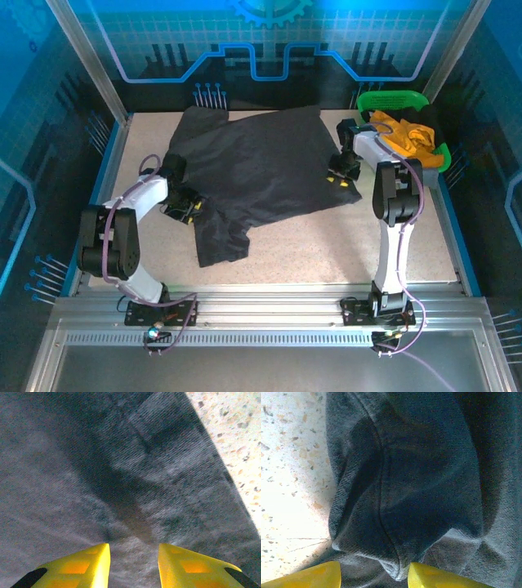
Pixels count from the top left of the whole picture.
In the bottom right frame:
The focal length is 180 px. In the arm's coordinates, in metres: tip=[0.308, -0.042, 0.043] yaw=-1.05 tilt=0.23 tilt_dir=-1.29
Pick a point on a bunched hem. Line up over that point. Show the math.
Bunched hem: at (383, 532)
Going straight down, the gripper lands at: (369, 552)
Gap right in the picture ≈ 0.005 m
Gap up in the picture ≈ 0.024 m
Picture right, in the arm's axes = (cos(yaw), sin(yaw)) = (cos(-1.05), sin(-1.05)) = (0.498, -0.867)
Picture up, in the arm's axes = (-sin(yaw), cos(yaw)) = (0.867, 0.498)
Move = gap right · picture right + gap up · picture up = 0.005 · (0.498, -0.867) + 0.024 · (0.867, 0.498) = (0.023, 0.008) m
New position = tip + move = (0.308, -0.042) + (0.023, 0.008) = (0.331, -0.034) m
Distance to move = √(0.023² + 0.008²) = 0.024 m
Lined up to begin with (within 0.02 m)? 0.024 ≥ 0.02, so no
